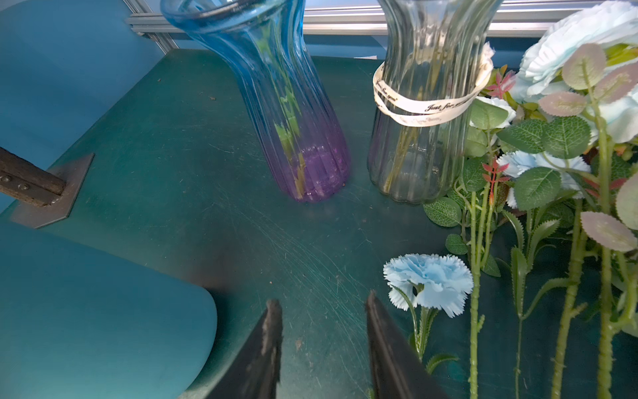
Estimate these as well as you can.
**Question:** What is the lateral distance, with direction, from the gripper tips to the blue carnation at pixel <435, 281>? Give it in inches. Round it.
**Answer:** Right by 4 inches

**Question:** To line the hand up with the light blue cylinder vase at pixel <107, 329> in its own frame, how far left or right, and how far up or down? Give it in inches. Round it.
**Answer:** Left by 5 inches / down by 2 inches

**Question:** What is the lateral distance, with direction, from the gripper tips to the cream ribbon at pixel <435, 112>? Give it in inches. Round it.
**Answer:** Right by 3 inches

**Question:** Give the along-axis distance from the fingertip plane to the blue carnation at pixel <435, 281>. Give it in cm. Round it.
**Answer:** Roughly 8 centimetres

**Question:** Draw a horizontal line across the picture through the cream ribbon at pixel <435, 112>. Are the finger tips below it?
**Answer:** Yes

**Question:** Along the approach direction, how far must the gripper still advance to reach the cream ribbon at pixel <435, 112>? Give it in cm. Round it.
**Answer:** Roughly 11 centimetres

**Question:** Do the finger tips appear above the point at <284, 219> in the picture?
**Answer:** No

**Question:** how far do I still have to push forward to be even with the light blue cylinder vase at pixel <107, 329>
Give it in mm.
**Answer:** Roughly 26 millimetres

